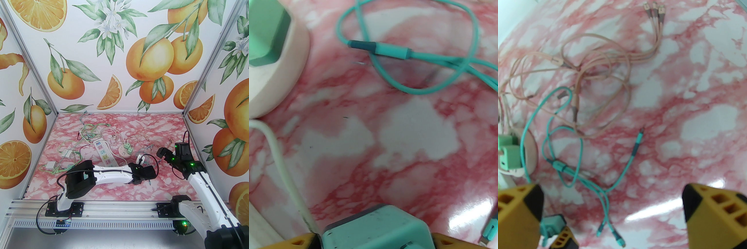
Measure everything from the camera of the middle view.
forward reach from the gripper tips to the green plug at (x=253, y=31) (centimeters):
3
forward reach from the gripper tips to the round white socket at (x=250, y=86) (centimeters):
5
fingertips to the teal USB charger plug at (x=371, y=246) (centimeters):
4
lateral move to align with the green plug at (x=253, y=31) (centimeters; positive means right):
-5
Own-frame vertical end effector shift toward the round white socket at (x=250, y=86):
up
the round white socket at (x=250, y=86) left-right relation to gripper:
left
